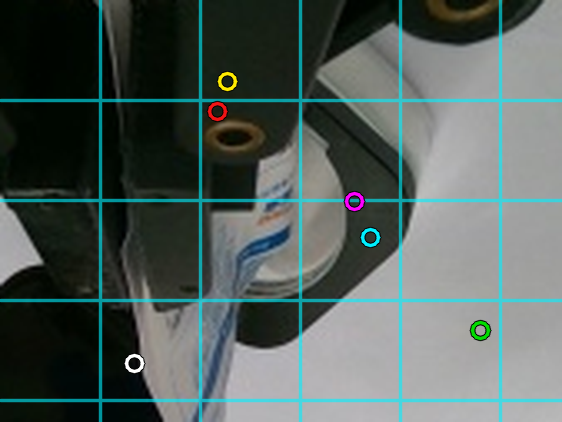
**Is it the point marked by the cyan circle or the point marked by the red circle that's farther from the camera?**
The point marked by the cyan circle sits farther back.

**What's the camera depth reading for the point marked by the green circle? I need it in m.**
About 0.284 metres from the camera.

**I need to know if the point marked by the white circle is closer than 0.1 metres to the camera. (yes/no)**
no

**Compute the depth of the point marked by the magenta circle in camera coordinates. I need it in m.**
Estimated at 0.188 metres.

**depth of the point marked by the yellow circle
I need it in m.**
Close to 0.067 metres.

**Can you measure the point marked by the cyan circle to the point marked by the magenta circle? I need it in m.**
About 0.011 metres.

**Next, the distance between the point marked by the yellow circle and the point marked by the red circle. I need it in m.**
Approximately 0.005 metres.

